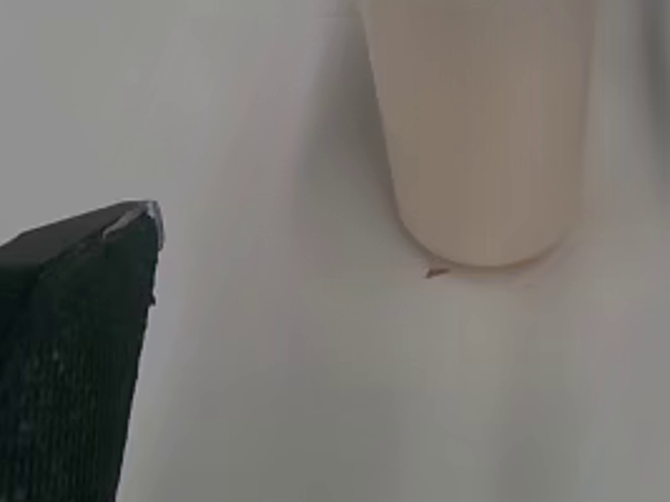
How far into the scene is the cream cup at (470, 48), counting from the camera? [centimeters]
Approximately 20.8 cm
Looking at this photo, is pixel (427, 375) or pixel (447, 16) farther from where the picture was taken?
Pixel (427, 375)
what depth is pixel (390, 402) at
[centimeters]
Approximately 25.4 cm
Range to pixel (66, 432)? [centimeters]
Approximately 7.9 cm
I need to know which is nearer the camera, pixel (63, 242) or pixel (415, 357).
Pixel (63, 242)
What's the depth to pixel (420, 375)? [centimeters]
Approximately 25.7 cm
